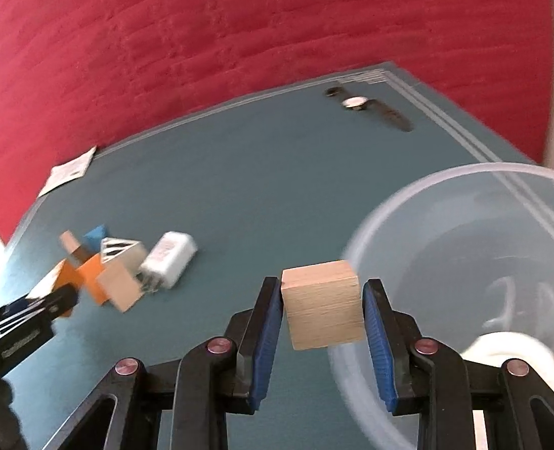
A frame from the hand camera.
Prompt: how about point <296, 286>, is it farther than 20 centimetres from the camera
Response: nope

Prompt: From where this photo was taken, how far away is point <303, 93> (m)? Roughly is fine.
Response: about 0.49 metres

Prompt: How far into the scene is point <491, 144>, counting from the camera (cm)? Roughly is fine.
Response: about 26 centimetres

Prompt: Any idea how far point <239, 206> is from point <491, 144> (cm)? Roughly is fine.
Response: about 27 centimetres

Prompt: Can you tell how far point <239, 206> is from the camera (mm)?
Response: about 305 millimetres

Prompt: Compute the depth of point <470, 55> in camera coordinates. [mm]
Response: about 488 millimetres

